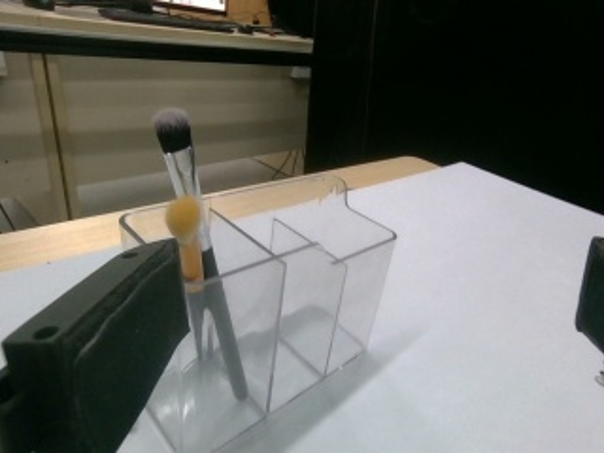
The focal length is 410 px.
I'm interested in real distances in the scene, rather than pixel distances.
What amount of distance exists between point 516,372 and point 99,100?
140.3 centimetres

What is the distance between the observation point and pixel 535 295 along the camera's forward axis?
34.2 cm

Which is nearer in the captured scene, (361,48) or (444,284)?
(444,284)

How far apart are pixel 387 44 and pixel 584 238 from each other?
1184mm

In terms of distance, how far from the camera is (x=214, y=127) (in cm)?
165.9

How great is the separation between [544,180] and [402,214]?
3.049 ft

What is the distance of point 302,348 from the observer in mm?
206

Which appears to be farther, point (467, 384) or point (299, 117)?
point (299, 117)

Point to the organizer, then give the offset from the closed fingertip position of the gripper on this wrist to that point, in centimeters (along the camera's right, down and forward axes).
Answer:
(278, 302), offset (-3.0, 2.5, 6.3)

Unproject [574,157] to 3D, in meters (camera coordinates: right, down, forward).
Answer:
(0.765, -0.194, 1.077)

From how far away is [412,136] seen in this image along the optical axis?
154.1 centimetres

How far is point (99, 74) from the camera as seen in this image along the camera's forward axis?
1297 millimetres

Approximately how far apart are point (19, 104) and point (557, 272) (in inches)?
53.31

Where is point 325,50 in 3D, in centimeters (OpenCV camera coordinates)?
(8.0, -58.1, 134.2)

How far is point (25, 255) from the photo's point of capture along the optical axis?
351mm

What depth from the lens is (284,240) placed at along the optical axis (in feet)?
0.761

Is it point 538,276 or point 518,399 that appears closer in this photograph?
point 518,399

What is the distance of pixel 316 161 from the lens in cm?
156.0
